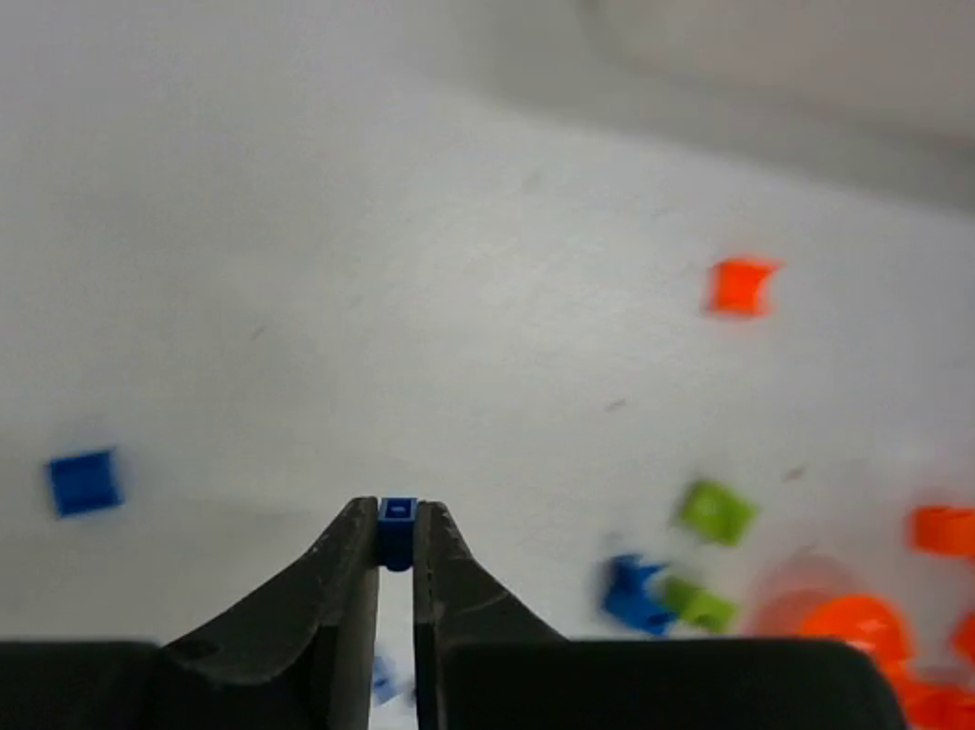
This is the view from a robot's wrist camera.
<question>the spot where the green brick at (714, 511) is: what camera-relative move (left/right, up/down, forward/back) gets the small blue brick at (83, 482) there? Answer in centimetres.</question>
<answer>right by 18.3, then down by 1.2, then forward by 4.4</answer>
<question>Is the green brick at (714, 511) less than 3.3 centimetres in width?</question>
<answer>Yep.</answer>
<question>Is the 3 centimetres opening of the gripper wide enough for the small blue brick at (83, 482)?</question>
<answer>Yep.</answer>
